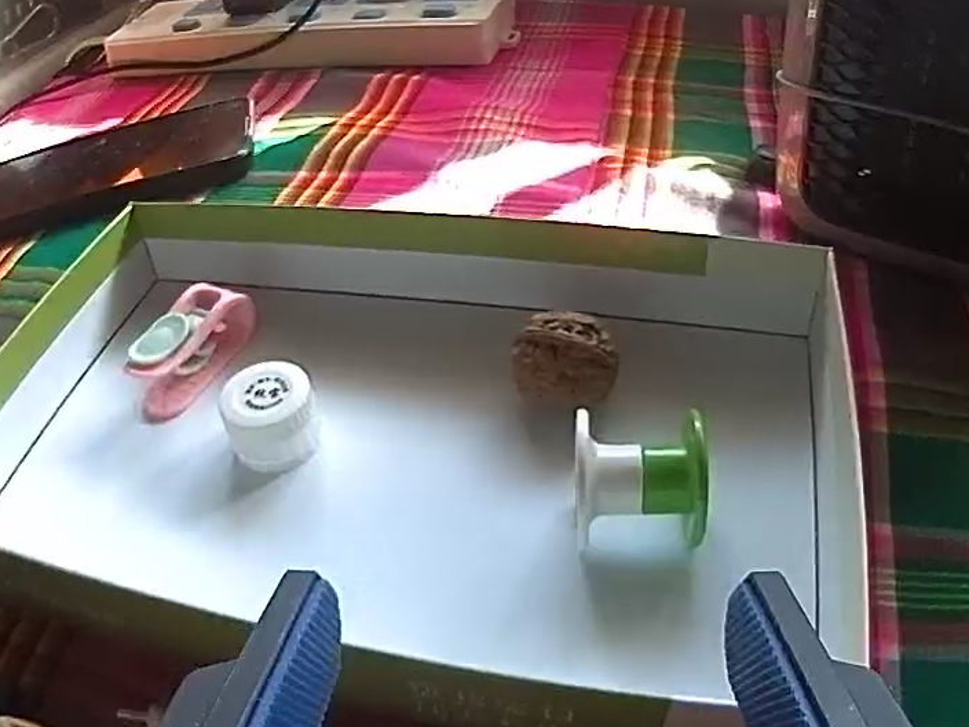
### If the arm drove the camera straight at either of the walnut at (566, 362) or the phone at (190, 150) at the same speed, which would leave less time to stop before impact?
The walnut

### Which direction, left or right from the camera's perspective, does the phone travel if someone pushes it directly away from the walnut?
Left

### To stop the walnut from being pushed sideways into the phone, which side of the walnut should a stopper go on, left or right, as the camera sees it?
Left

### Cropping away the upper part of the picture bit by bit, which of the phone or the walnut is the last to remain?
The walnut

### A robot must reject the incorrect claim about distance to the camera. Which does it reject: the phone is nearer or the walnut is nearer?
The phone is nearer

